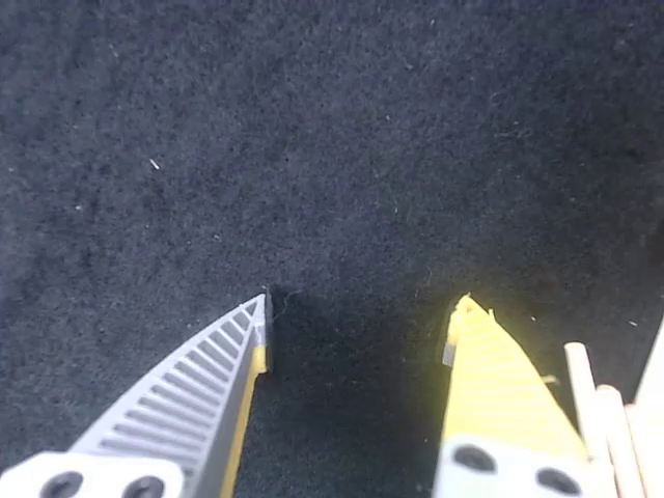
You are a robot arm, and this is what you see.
Estimate the distance between the camera and pixel column 121, row 344. Report lengths in centimeters.
12.8 centimetres
What's the depth of pixel column 25, row 418 in this frame in centimeters?
13.0 centimetres
Roughly how far is pixel column 25, row 418 from pixel column 201, row 399 in the actual scene in centimeters?
7.3 centimetres
